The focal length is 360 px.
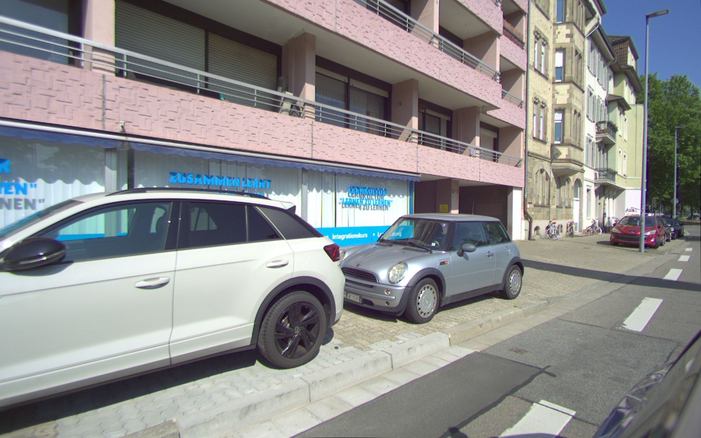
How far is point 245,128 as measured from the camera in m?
7.76

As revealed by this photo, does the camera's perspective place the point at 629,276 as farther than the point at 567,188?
No

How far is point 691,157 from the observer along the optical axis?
48657 millimetres

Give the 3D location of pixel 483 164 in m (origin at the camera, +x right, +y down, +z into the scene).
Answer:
(5.66, -2.01, 14.91)

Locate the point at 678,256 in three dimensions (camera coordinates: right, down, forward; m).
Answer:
(13.12, 1.58, 14.31)

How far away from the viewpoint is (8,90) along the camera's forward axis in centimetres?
524

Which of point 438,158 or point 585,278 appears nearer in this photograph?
point 585,278

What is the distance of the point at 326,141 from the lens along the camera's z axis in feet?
30.5

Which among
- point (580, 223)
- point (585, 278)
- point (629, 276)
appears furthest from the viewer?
point (580, 223)

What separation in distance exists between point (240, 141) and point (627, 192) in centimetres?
4030

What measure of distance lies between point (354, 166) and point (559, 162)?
16.3m

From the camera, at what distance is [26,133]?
5301 millimetres

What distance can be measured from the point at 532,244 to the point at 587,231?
13571 millimetres

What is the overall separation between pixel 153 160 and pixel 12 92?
2.12 meters

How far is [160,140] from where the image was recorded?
6.49m

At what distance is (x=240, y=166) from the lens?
809 centimetres

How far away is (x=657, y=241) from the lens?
1651cm

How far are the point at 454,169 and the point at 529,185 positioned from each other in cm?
715

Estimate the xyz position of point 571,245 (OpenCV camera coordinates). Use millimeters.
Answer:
(10195, 1316, 16331)

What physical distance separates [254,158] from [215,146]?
88cm

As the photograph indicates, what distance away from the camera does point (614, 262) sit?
11.6 metres

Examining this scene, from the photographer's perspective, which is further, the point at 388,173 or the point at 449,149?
the point at 449,149

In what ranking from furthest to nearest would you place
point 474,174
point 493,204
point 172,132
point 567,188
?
point 567,188
point 493,204
point 474,174
point 172,132
